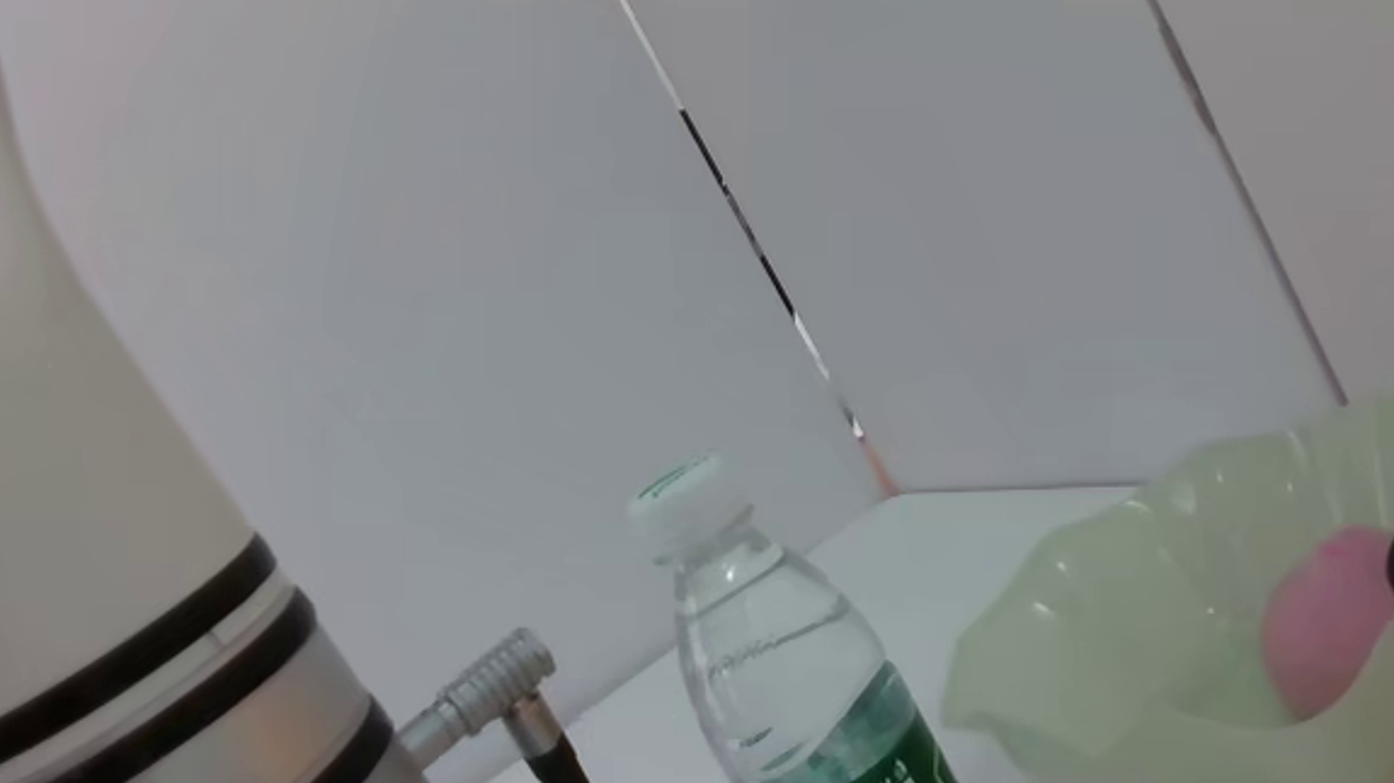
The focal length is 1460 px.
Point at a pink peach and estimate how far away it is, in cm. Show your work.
Position in the image: (1327, 616)
Endpoints: (1278, 692), (1382, 532)
Size in the image = √((1382 - 1278)² + (692 - 532)²) = 191 px
True size ≈ 6.0 cm
Distance from the camera = focal length · true size / size in the image = 1460 · 6.0 / 191 = 45.9 cm
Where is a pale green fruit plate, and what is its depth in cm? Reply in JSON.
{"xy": [1138, 663], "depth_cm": 54.0}
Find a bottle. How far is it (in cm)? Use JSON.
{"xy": [810, 772], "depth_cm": 41.6}
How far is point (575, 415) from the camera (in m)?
0.896
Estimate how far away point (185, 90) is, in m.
0.807
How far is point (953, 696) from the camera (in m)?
0.501
